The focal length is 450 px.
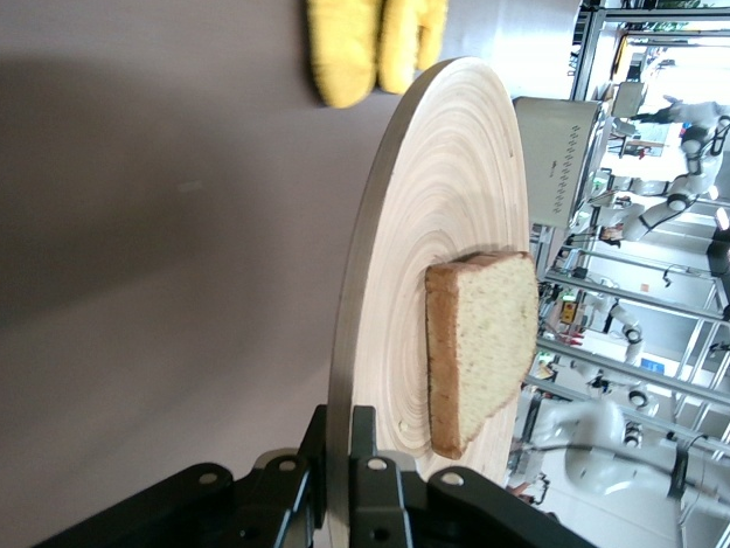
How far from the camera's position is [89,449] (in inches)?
10.96

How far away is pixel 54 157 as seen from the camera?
0.735 ft

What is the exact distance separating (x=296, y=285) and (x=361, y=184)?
138mm

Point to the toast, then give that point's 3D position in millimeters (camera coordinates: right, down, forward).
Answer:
(485, 332), at (78, 38, 291)

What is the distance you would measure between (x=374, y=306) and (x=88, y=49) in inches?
7.50

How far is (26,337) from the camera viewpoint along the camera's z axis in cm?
23.2

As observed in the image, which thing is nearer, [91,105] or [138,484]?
[91,105]

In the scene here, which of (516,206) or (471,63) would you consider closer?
(471,63)

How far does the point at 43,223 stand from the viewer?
0.227 m

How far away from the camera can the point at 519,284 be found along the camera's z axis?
32.5 cm

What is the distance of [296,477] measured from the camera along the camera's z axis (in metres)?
0.112

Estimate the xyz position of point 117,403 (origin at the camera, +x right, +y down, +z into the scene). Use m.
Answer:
(-0.158, 0.083, 0.288)

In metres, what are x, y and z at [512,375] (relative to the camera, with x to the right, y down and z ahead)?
(0.108, 0.075, 0.329)

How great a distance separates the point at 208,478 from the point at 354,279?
0.221 feet

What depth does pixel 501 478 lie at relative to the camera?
366 mm

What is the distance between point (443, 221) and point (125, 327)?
20.5 cm

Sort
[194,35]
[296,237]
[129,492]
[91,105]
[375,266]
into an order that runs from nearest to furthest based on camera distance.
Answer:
[375,266], [91,105], [194,35], [129,492], [296,237]

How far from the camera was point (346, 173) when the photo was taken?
1.502ft
